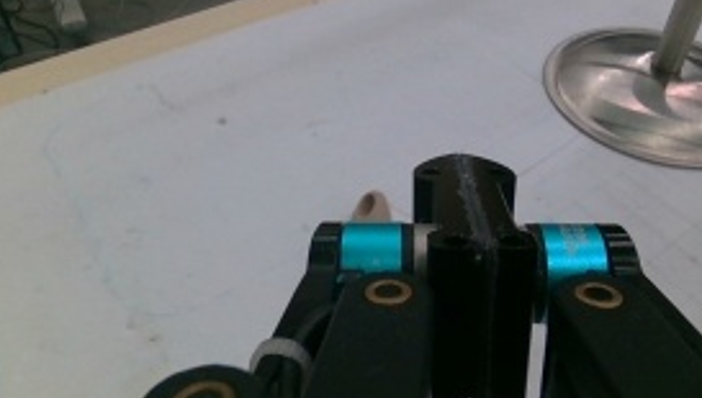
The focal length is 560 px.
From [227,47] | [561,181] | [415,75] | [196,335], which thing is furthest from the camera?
[227,47]

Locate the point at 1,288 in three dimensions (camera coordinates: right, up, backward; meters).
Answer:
(-0.160, -0.041, -0.273)

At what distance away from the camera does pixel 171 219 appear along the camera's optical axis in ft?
0.973

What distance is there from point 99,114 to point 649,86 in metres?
0.348

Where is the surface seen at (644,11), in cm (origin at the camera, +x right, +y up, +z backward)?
(23.4, 15.0, -41.8)

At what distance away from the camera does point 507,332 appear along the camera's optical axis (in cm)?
7.2

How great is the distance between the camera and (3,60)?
151.9cm

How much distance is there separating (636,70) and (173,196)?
300 mm

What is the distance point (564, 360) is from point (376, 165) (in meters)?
0.256

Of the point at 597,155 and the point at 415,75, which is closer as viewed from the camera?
the point at 597,155

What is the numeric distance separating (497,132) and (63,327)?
0.245 metres

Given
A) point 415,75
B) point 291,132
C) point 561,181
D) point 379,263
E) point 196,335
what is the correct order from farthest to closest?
point 415,75 → point 291,132 → point 561,181 → point 196,335 → point 379,263

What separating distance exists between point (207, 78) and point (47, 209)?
12.8cm

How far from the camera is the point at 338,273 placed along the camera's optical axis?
78 millimetres

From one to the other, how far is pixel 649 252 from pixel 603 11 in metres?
0.240

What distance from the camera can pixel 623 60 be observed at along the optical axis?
1.187 ft

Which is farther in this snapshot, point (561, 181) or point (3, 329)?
point (561, 181)

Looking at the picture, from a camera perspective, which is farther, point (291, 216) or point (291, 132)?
point (291, 132)

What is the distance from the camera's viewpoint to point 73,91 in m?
0.375

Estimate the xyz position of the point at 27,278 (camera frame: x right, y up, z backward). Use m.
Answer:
(-0.150, -0.037, -0.276)

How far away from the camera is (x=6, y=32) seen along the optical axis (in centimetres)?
153.1

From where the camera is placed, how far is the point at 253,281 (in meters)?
0.268

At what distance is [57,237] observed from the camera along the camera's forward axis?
11.49 inches
